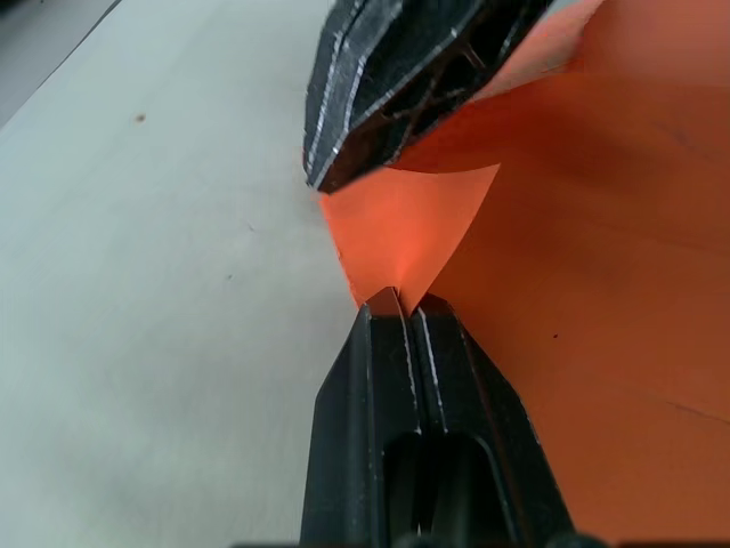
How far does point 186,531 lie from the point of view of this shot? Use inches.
4.0 in
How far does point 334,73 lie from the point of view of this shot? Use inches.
3.2 in
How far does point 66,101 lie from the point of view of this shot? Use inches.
8.0 in
